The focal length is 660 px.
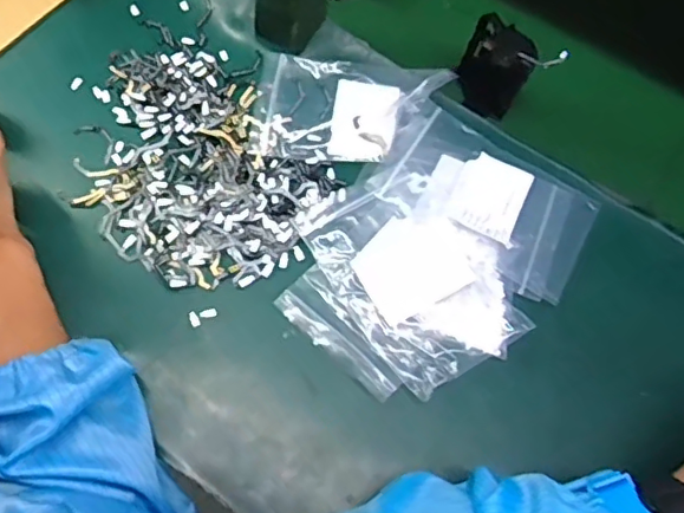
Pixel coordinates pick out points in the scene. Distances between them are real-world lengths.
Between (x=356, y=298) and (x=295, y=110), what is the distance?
0.546 ft

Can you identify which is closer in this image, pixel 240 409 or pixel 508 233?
pixel 240 409

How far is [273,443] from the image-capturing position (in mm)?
423

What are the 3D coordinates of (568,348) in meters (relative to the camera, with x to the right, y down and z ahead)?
(0.152, 0.062, 0.457)

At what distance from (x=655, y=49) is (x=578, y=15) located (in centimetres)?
9.9

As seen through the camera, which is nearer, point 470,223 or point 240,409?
point 240,409

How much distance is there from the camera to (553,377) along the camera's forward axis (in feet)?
1.482

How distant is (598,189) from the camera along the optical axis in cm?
50.6

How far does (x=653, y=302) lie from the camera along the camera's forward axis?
0.469 m

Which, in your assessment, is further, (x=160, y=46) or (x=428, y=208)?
(x=160, y=46)

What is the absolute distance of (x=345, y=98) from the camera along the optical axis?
52.9 centimetres

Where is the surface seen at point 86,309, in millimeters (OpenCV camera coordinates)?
(-174, 36, 445)

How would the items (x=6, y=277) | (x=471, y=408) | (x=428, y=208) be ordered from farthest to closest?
(x=428, y=208) → (x=471, y=408) → (x=6, y=277)

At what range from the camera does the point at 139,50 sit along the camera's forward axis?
0.532 m

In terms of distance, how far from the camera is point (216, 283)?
18.02 inches

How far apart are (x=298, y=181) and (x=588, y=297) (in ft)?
0.723

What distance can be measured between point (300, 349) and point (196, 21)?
0.293 meters

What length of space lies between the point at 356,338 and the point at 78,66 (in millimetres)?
312

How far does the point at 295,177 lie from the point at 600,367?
24.8 cm

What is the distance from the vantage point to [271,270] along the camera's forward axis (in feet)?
1.522

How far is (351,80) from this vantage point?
0.534m

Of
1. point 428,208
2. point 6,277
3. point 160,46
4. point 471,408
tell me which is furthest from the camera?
point 160,46

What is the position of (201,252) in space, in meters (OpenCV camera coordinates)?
(-0.099, -0.003, 0.463)
